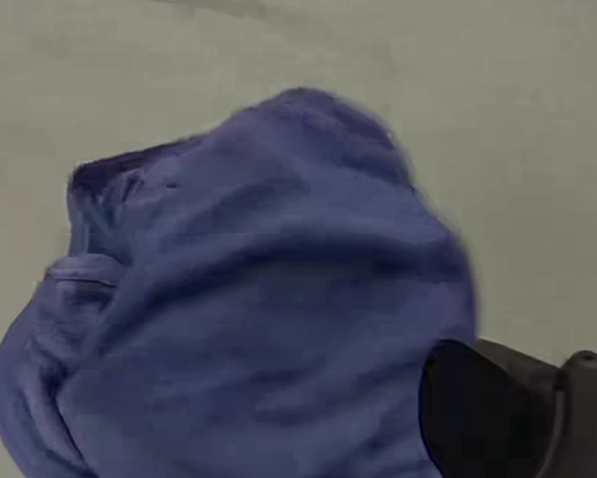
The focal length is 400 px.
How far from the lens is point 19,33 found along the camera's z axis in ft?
0.859

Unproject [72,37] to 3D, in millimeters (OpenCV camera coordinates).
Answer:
(-186, -166, 271)

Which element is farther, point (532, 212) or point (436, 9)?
point (436, 9)

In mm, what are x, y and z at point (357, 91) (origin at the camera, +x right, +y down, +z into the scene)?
(50, -112, 304)

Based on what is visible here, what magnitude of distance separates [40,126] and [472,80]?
0.372m

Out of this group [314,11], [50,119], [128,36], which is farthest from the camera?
[314,11]

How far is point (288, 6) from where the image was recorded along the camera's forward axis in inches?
13.50

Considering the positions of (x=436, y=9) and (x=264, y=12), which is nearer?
(x=264, y=12)

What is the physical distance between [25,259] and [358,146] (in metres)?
0.192

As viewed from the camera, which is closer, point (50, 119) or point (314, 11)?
point (50, 119)

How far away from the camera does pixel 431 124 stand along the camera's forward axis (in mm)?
304

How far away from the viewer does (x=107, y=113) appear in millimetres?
246

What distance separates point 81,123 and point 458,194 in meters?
0.267

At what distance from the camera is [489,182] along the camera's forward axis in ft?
0.948

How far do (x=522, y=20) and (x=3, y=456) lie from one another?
26.00 inches

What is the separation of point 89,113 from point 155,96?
0.161 ft

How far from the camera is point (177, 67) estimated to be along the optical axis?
27.7 cm

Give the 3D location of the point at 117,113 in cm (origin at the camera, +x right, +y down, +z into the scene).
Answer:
(-12.3, -8.5, 24.7)

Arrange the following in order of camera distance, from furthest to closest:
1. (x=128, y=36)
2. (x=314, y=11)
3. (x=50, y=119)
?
(x=314, y=11)
(x=128, y=36)
(x=50, y=119)

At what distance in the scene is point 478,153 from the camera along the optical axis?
0.988ft

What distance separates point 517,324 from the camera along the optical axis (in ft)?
0.787

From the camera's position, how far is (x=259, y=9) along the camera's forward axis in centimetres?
33.3

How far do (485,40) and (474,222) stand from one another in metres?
0.254
